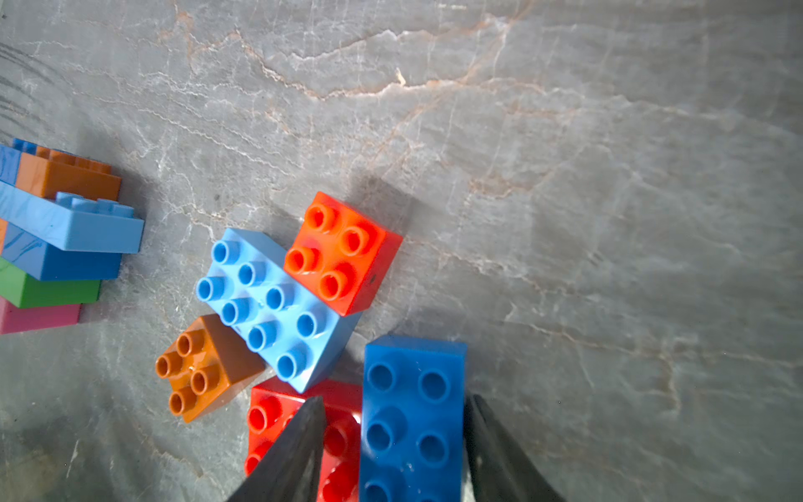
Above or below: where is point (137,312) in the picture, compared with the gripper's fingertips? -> Point (137,312) appears above the gripper's fingertips in the picture.
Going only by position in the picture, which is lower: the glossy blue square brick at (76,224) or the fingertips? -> In the picture, the fingertips appear lower than the glossy blue square brick at (76,224).
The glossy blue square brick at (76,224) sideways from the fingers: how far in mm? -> Something like 160 mm left.
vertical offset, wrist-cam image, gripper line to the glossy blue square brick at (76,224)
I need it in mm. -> The glossy blue square brick at (76,224) is 36 mm up.
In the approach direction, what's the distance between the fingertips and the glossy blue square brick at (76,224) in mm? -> 67 mm.
